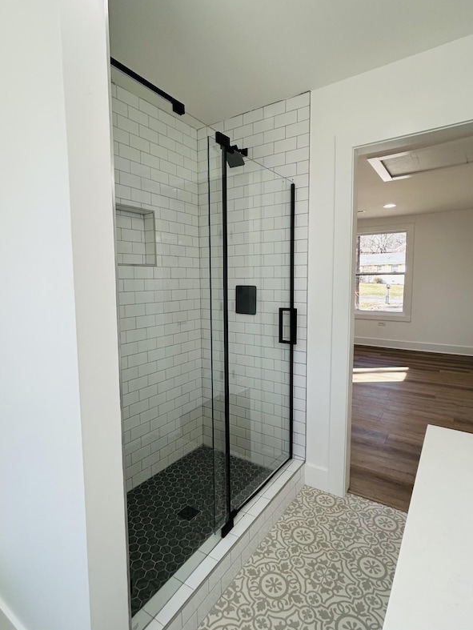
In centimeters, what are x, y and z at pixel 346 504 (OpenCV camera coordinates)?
(71, 122, 211)

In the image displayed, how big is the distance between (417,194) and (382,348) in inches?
124

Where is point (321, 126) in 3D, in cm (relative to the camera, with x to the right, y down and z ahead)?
(53, -118, 201)

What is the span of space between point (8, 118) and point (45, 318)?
60 centimetres

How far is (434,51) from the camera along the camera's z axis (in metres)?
1.66

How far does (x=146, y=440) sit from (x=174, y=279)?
46.4 inches

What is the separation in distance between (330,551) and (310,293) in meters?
1.47

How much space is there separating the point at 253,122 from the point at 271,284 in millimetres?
1161

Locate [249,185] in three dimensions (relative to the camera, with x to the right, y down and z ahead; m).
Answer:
(0.08, -0.87, 2.14)

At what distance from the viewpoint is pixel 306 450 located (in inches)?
89.9

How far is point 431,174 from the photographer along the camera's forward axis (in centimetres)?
359

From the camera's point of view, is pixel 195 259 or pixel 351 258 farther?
pixel 195 259

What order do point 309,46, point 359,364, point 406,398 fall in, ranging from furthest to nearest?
1. point 359,364
2. point 406,398
3. point 309,46

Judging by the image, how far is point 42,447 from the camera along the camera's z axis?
3.28ft

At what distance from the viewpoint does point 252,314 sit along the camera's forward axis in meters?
2.27

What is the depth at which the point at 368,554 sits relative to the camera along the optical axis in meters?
1.74

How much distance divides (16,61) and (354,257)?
1.87 metres

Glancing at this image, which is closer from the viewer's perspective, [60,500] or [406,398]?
[60,500]

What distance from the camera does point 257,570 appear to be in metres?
1.64

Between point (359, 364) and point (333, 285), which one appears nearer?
point (333, 285)

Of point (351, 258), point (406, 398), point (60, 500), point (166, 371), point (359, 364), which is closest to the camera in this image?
point (60, 500)

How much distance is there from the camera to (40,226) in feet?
2.88

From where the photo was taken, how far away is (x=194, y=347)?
2.66m
